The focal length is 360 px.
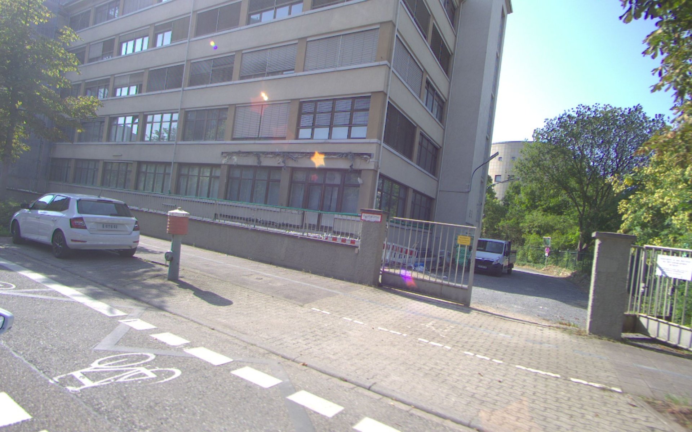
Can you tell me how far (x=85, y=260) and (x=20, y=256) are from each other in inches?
47.5

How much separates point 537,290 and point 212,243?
15.0 m

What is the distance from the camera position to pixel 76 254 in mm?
8956

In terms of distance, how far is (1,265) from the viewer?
21.9 ft

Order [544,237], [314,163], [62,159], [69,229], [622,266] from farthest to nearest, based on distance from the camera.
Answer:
[62,159] > [544,237] > [314,163] > [69,229] > [622,266]

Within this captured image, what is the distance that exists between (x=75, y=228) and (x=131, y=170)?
27.6 metres

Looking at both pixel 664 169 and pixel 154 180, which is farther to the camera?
pixel 154 180

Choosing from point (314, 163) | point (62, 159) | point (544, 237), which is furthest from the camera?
point (62, 159)

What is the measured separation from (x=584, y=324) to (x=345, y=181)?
14.6 meters

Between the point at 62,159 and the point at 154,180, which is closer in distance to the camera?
the point at 154,180

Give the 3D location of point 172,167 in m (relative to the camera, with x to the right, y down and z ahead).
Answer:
(-13.99, -4.48, 28.43)

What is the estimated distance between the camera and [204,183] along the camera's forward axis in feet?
89.8

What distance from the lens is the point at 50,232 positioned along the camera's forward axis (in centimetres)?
834

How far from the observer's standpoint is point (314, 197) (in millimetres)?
22005

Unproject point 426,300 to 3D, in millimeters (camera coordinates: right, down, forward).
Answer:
(1894, 1720, 8533)

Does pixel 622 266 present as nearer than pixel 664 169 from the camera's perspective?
Yes

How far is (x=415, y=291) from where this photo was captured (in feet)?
29.4

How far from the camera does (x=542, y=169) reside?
1251 inches

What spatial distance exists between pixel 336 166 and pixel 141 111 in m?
21.5

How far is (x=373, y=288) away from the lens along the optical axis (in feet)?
28.9

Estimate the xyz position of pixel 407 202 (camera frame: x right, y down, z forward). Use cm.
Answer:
(413, -158, 2467)

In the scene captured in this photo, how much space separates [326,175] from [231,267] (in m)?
12.7

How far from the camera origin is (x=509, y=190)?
53576 millimetres
